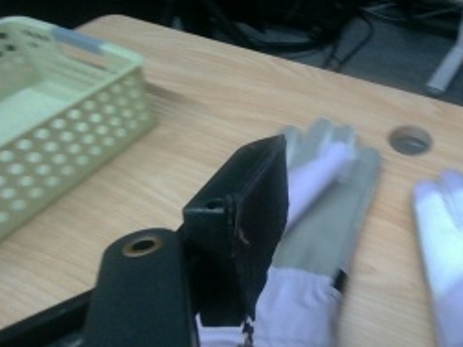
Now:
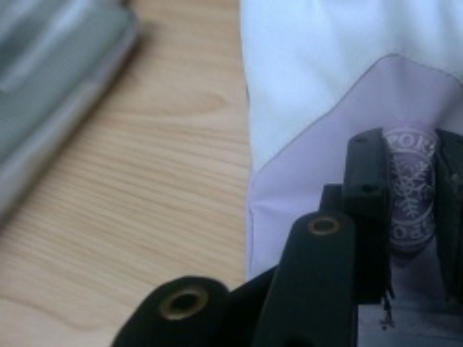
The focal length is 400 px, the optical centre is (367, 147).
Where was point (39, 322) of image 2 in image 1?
out of view
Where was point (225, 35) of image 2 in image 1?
[369, 230]
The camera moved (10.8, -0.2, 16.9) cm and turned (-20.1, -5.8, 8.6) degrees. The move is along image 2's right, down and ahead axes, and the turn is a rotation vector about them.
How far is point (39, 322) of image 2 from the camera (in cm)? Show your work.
Match in image 1: out of view, so can't triangulate
Depth by eye ~ 14.1 cm
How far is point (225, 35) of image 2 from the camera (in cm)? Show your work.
Match in image 1: (369, 230)
Lens distortion: small
Without the rotation = (369, 230) rotated by (20.1, 5.8, -8.6) degrees = (411, 84)
Shift in x = 411 - 225 = 186 px
Pixels from centre = 411 - 367 = 44 px
Depth = (focal length * move right - pixels from centre * move ahead) / shift = (400 * 10.8 - 44 * 16.9) / 186 = (4320 - 743.6) / 186 = 3576.4 / 186 = 19.2 cm
